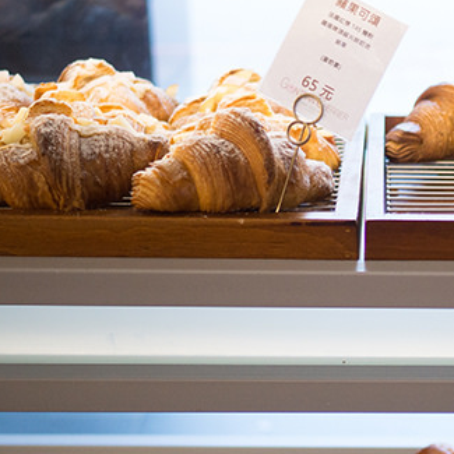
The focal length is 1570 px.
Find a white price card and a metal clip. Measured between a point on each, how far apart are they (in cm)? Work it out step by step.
White price card: pixel (334, 56), depth ≈ 99.4 cm
Metal clip: pixel (301, 133), depth ≈ 101.0 cm
Difference across the image ≈ 5.2 cm
Depth difference = 101.0 − 99.4 = 1.6 cm
Total distance = √(difference across the image² + depth difference²) = √(5.2² + 1.6²) = 5.4 cm
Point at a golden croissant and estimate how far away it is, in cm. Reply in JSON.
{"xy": [52, 164], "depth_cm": 97.3}
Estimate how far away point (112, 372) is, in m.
1.006
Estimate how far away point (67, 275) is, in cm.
96.7
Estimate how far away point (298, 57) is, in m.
0.995
